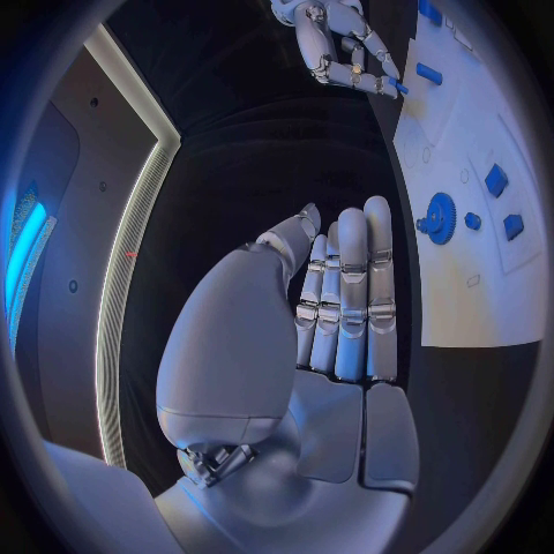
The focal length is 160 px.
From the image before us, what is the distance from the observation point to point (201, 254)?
0.76 metres

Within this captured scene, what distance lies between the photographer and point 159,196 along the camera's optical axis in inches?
45.31

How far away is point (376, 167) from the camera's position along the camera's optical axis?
557mm

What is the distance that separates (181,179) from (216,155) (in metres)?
0.38

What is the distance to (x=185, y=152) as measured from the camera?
1175 millimetres

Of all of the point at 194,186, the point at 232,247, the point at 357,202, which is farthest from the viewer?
the point at 194,186

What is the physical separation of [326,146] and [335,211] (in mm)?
326

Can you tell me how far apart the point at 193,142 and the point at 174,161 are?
269mm

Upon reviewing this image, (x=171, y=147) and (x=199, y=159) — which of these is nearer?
(x=199, y=159)

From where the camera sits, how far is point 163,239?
3.090 ft

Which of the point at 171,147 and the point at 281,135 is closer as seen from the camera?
the point at 281,135

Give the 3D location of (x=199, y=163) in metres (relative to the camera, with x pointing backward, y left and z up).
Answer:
(-1.001, 0.623, 0.706)

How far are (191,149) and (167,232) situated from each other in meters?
0.73

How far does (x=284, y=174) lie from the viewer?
687 millimetres

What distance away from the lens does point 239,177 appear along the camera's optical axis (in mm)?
787

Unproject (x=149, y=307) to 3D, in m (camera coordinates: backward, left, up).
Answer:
(-0.847, 0.891, -0.169)

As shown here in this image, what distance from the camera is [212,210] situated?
0.80 meters

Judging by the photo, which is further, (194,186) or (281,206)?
(194,186)

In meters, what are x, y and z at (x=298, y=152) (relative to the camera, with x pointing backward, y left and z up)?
(-0.694, -0.096, 0.501)

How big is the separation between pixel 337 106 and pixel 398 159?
74.3 cm

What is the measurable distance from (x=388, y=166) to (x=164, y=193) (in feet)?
5.44

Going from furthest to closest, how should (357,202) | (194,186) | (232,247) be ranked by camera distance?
(194,186), (232,247), (357,202)

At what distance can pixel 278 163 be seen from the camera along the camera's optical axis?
2.351 ft
